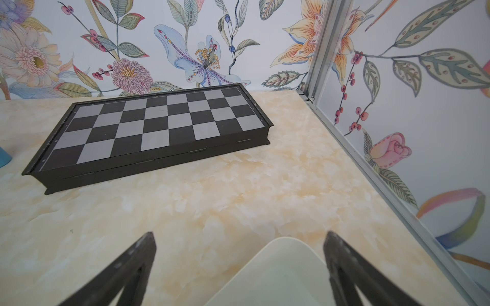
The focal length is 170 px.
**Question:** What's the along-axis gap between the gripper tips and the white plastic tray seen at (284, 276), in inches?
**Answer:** 1.3

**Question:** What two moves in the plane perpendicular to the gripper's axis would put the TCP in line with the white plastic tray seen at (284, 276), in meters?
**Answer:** right by 0.042 and down by 0.086

